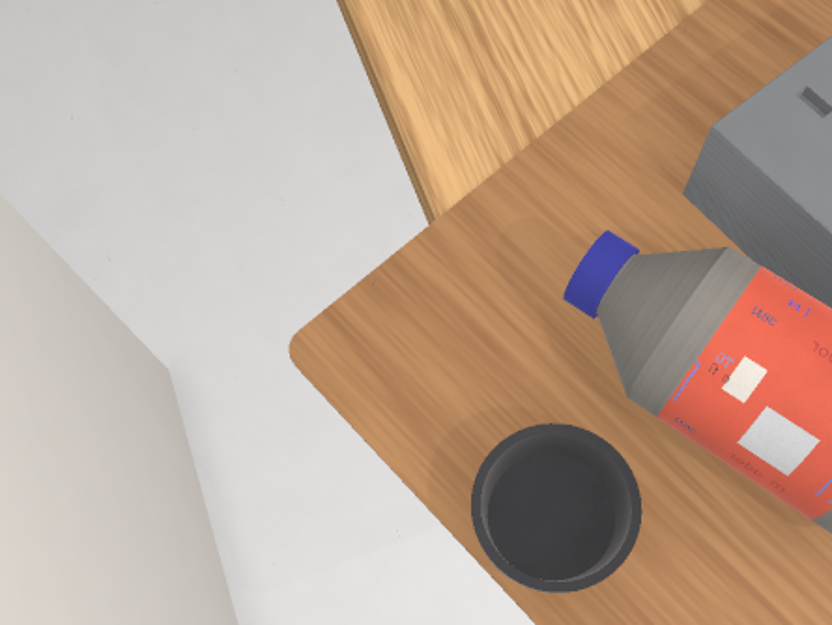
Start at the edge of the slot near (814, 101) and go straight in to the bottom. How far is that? 5 mm
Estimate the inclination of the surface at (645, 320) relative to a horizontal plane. 51°
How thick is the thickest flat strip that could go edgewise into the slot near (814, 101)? 6 mm
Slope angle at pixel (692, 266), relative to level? 40°
